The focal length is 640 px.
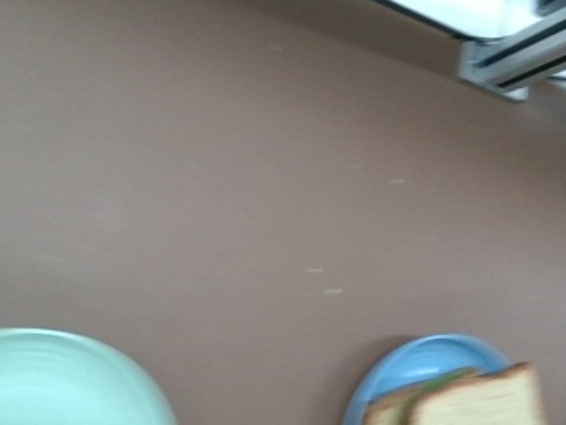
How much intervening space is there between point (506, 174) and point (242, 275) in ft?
0.954

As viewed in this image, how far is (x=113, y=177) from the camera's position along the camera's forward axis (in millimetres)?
454

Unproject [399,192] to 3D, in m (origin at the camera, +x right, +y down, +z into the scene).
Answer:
(0.103, -0.018, 0.553)

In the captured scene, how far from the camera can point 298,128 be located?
1.701 feet

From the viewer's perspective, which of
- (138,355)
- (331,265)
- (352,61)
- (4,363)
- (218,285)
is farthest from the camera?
(352,61)

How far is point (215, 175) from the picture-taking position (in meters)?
0.484

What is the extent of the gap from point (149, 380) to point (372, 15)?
0.357 metres

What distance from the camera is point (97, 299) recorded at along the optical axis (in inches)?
17.17

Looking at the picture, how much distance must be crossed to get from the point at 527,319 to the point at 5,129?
47.7 cm

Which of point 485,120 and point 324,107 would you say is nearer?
point 324,107

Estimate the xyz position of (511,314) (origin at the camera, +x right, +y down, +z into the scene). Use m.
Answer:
(0.218, 0.098, 0.587)

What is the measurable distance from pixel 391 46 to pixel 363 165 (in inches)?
4.56

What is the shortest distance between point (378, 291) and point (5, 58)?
1.073ft

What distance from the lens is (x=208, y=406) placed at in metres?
0.457

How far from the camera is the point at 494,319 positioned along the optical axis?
0.579m

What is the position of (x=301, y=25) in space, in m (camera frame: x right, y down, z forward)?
(0.016, -0.154, 0.531)

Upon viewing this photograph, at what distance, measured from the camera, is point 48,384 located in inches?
16.33

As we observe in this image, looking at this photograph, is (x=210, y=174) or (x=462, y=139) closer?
(x=210, y=174)

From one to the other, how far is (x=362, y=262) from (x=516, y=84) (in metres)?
0.228

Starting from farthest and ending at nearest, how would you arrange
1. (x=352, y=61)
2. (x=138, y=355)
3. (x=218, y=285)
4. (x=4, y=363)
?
1. (x=352, y=61)
2. (x=218, y=285)
3. (x=138, y=355)
4. (x=4, y=363)

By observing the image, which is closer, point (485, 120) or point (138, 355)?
point (138, 355)

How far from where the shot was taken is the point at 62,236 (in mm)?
435

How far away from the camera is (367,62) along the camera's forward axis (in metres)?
0.556
